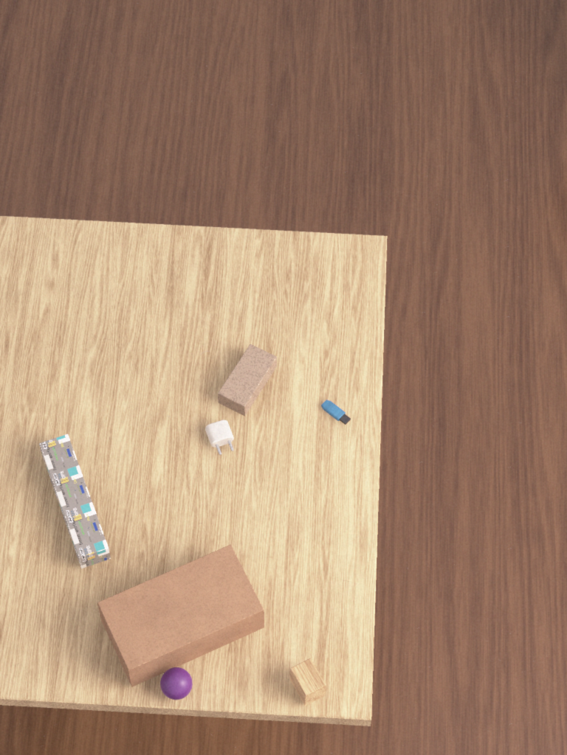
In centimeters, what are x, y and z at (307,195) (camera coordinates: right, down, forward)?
(5.0, -38.0, 359.6)

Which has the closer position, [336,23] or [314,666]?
[314,666]

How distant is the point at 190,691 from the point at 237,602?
13.7 cm

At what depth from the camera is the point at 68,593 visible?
242.0cm

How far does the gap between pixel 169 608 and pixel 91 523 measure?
7.23 inches

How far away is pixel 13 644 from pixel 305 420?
1.766 ft

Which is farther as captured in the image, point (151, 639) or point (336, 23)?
point (336, 23)

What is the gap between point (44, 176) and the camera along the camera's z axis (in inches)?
142.28

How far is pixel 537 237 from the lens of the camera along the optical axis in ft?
11.64

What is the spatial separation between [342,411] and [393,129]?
4.187 feet

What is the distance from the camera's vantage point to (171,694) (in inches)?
91.18

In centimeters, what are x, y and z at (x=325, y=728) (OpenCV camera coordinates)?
(7.4, 62.0, 303.4)

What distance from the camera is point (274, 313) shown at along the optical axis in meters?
2.65

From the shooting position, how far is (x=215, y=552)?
2.38 meters

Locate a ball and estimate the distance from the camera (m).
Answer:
(176, 683), 2.312 m

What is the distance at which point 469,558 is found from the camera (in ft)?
10.49

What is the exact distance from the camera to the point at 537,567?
3.19 meters

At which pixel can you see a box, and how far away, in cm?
[247, 380], 255.6 cm

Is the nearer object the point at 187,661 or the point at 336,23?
the point at 187,661
